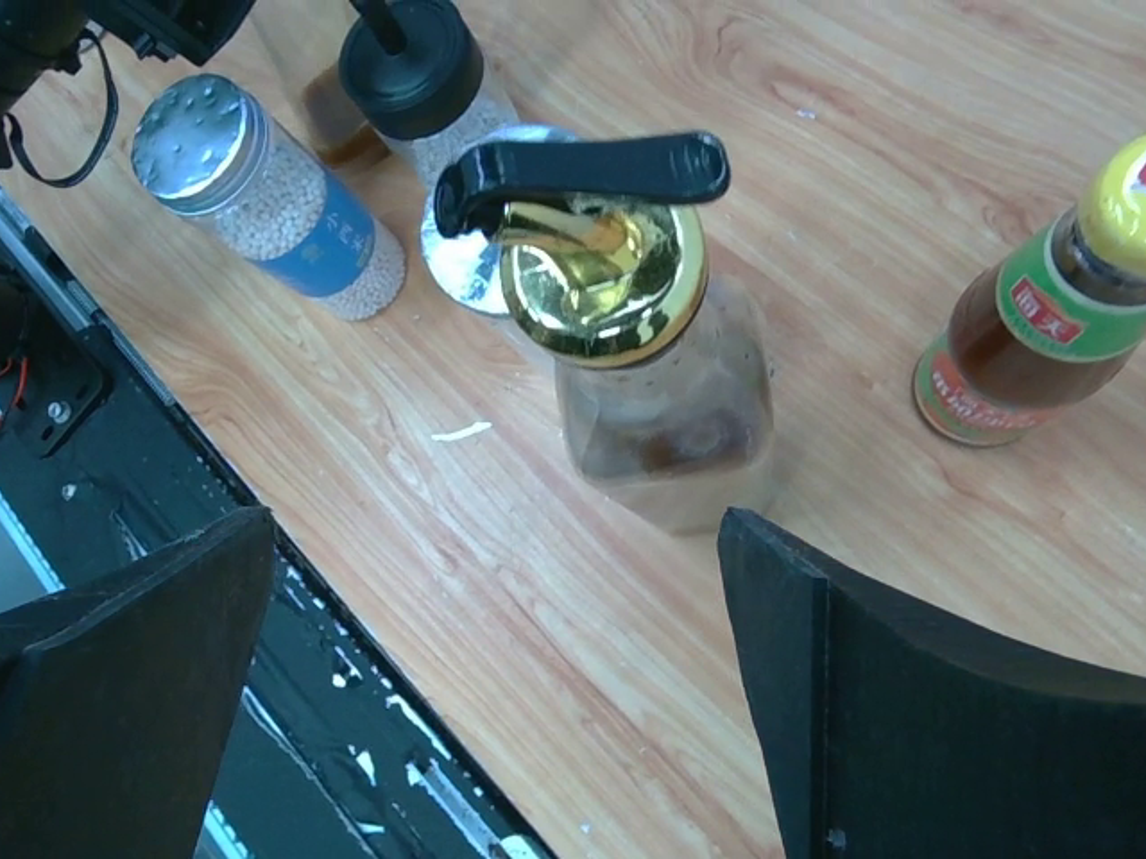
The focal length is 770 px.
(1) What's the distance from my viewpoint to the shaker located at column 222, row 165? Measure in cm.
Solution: 30.4
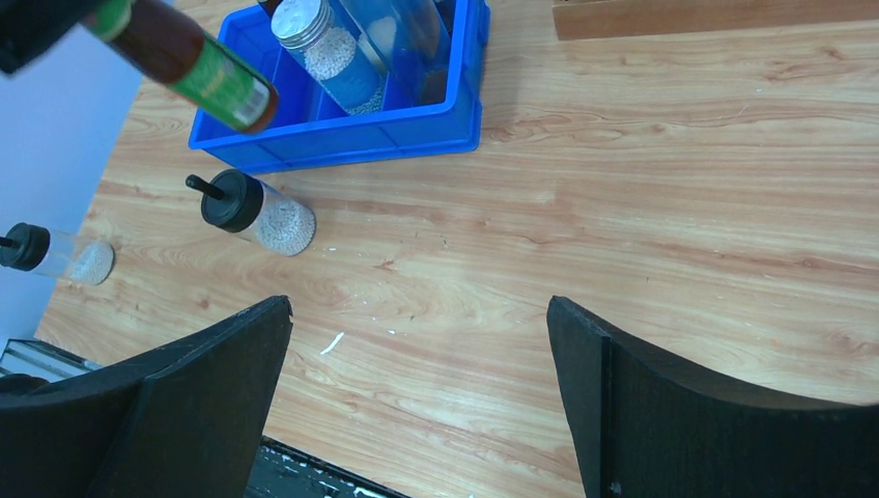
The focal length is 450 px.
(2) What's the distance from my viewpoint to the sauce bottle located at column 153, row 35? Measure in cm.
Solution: 29.4
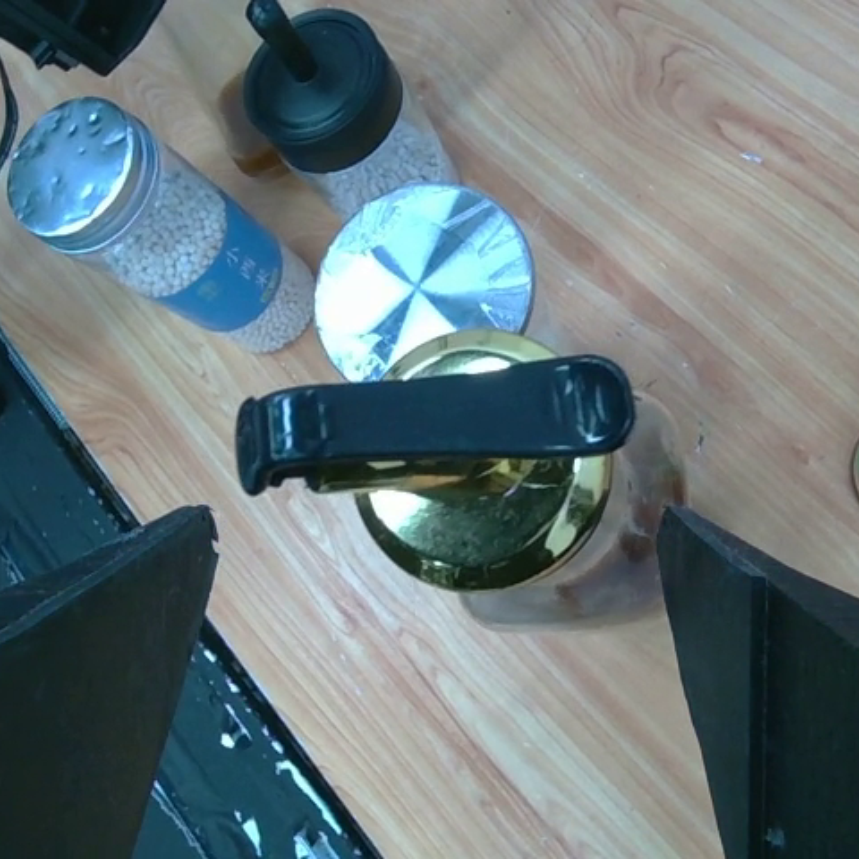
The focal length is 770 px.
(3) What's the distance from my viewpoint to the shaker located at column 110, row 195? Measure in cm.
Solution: 27.4
